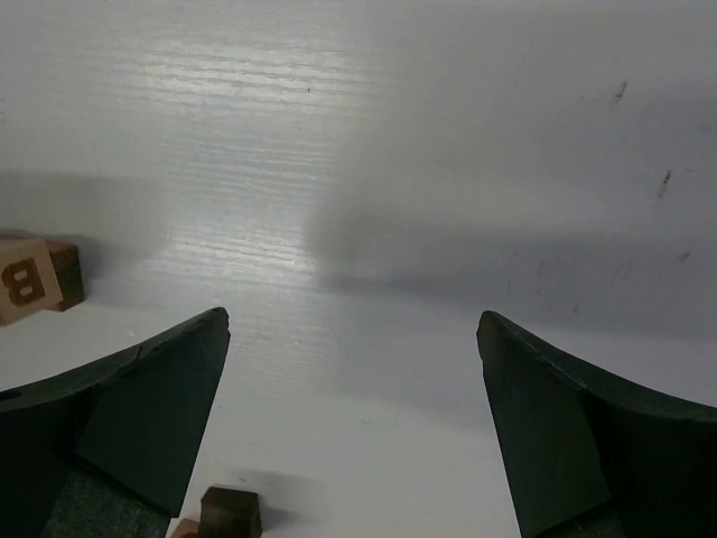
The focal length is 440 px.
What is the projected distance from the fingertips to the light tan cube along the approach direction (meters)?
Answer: 0.028
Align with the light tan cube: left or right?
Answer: left
